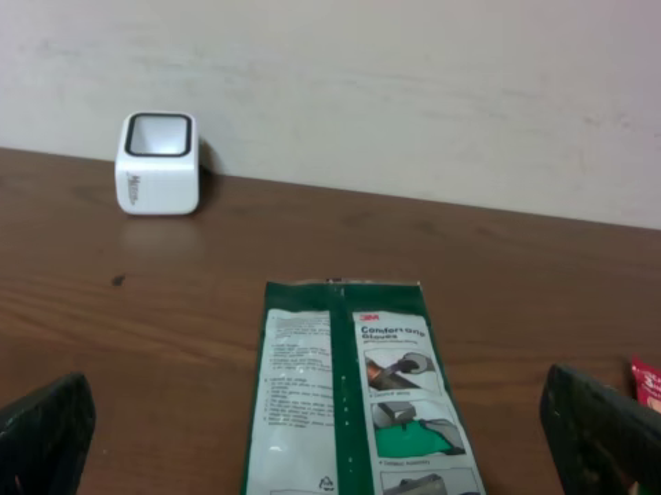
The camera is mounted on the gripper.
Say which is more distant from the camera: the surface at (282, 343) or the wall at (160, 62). wall at (160, 62)
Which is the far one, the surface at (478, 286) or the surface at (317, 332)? surface at (478, 286)
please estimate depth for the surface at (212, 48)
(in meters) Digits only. 0.544
